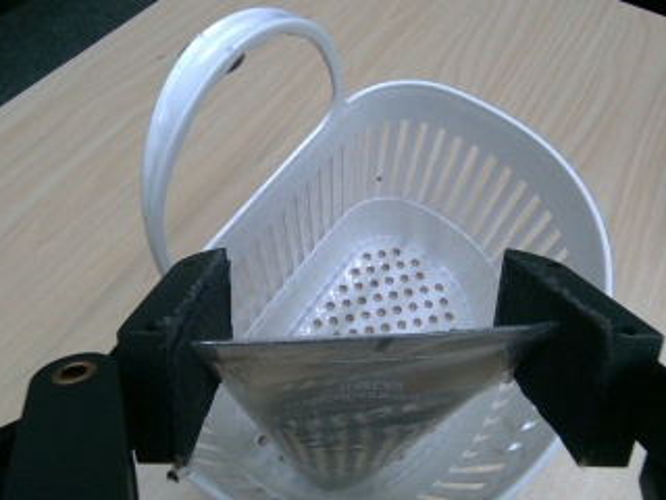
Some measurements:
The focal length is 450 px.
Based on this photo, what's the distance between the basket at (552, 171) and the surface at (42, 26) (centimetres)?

Around 172.4 centimetres.

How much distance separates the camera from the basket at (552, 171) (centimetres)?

Close to 16.4 centimetres.

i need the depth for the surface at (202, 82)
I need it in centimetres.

Roughly 10.2 centimetres from the viewpoint.

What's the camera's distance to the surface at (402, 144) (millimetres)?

About 202 millimetres from the camera.

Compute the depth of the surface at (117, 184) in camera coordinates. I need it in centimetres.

Estimated at 27.8 centimetres.

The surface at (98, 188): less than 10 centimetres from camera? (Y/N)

N.

